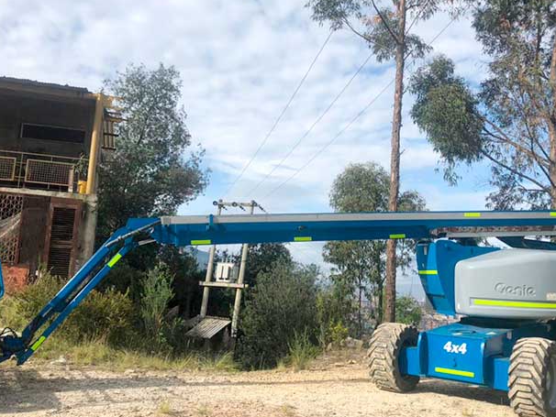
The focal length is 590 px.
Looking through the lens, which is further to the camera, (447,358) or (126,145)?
(126,145)

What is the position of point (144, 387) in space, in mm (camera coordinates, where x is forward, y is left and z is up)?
(8014, 1779, -2389)

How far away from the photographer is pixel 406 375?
8145 millimetres

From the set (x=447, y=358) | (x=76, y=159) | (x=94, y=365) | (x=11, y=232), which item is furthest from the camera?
(x=76, y=159)

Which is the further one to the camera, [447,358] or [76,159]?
[76,159]

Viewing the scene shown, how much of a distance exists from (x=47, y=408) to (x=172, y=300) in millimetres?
11008

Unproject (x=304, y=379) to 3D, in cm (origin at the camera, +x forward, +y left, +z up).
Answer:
(939, -42, -271)

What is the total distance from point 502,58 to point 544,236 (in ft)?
32.7

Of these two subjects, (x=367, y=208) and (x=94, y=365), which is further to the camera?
(x=367, y=208)

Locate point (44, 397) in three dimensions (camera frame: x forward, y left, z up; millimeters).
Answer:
(7137, 2755, -2233)

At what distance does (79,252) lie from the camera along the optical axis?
52.0ft

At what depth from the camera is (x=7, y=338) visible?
7682 millimetres

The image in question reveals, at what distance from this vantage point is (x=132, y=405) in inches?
268

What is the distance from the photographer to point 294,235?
8139mm

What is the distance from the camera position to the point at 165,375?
30.0ft

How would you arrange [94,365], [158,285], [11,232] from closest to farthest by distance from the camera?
[94,365]
[158,285]
[11,232]

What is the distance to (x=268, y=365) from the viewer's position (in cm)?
1321

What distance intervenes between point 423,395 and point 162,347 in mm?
5451

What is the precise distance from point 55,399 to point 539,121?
1465cm

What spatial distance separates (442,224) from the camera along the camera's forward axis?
328 inches

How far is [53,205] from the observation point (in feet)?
52.1

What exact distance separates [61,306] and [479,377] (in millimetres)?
5473

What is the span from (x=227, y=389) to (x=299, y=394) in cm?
100
